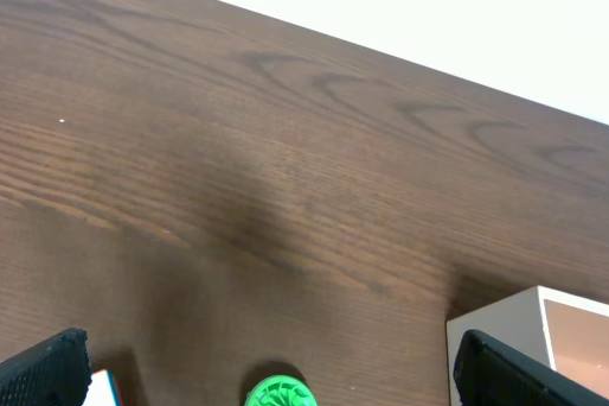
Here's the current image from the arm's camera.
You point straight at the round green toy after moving 1.0 cm to the right and 15.4 cm down.
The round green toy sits 25.7 cm from the camera.
